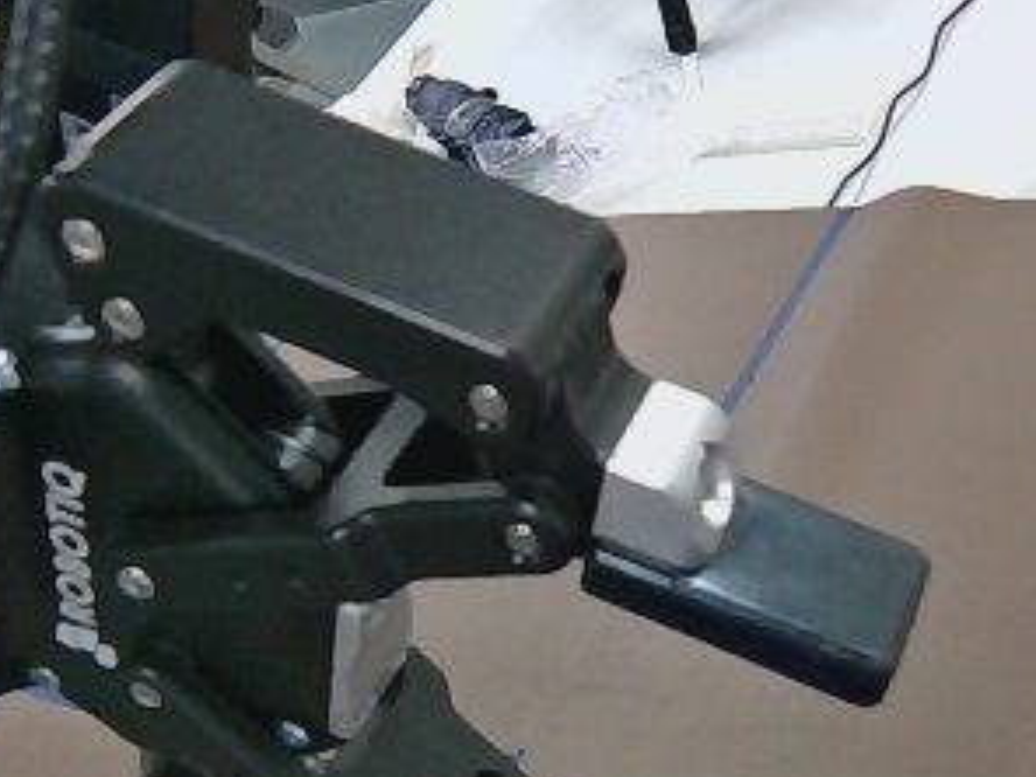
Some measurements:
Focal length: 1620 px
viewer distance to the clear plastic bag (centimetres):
126.7
